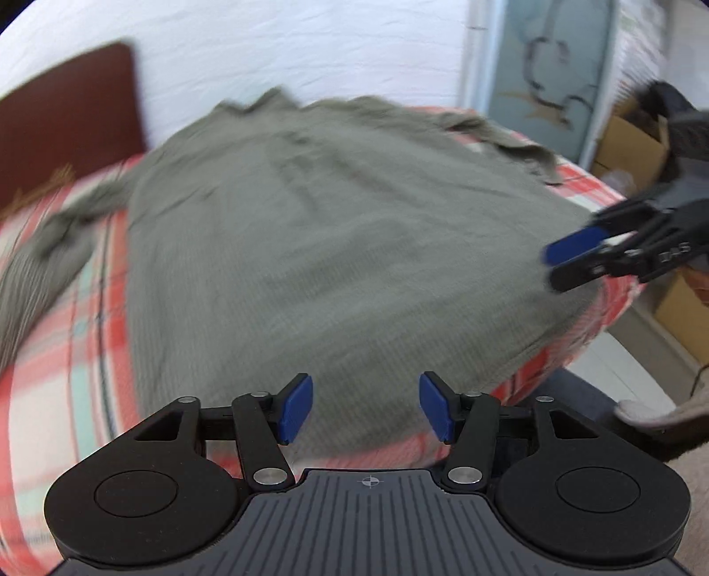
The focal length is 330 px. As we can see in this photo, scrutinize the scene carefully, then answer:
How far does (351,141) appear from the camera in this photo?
44.6 cm

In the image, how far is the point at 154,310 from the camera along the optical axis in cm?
20.5

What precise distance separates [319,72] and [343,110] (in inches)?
6.22

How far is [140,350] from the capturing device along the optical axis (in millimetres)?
181

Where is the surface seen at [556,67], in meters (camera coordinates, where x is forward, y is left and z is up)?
(0.832, -0.687, 0.843)

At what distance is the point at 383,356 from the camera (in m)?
0.20

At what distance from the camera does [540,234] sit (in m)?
0.30

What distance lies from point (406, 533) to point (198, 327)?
0.20 m

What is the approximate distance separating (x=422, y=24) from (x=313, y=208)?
66.7 centimetres

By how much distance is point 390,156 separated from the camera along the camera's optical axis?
0.42m

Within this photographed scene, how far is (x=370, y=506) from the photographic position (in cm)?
4.9

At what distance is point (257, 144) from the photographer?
432 millimetres

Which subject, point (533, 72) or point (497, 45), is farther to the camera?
point (533, 72)

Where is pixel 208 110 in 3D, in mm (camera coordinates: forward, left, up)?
(515, 313, 369)

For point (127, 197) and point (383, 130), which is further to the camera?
point (383, 130)

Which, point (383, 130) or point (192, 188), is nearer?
point (192, 188)

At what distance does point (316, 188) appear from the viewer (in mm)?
342

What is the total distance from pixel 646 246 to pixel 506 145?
16.18 inches

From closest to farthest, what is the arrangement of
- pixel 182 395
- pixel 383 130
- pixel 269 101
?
pixel 182 395
pixel 383 130
pixel 269 101

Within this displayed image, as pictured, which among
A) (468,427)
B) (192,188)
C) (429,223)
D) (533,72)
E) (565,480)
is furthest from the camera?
(533,72)

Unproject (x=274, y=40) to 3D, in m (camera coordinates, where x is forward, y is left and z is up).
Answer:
(0.484, 0.184, 0.508)

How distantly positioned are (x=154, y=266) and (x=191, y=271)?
0.136ft

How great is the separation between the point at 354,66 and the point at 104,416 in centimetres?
76.3
